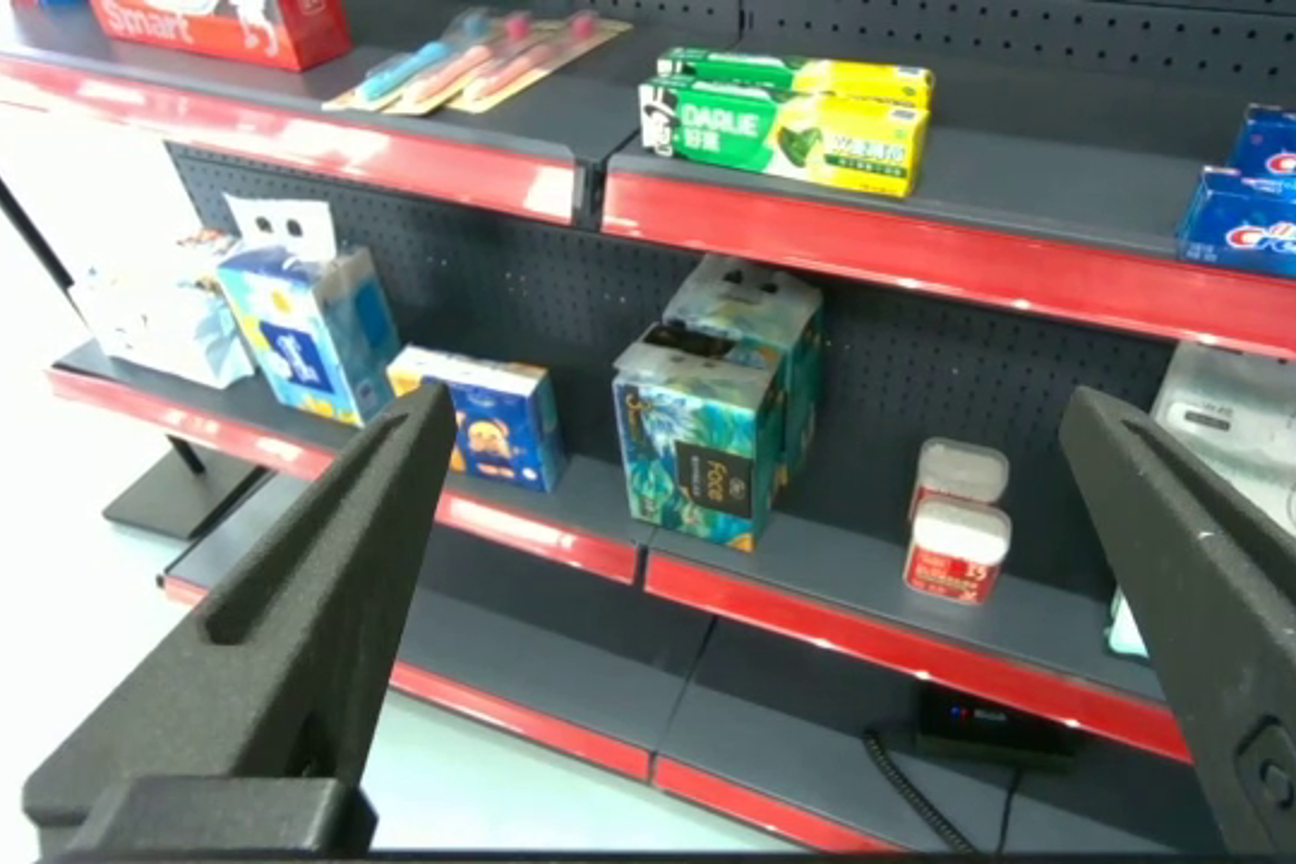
Moving sideways at a steady speed, the teal box at x=308, y=303 would exit the picture quickest by heading which way, left or right?
left
Which way should the gripper drift, right or left, to bump into the teal box at x=308, y=303?
left
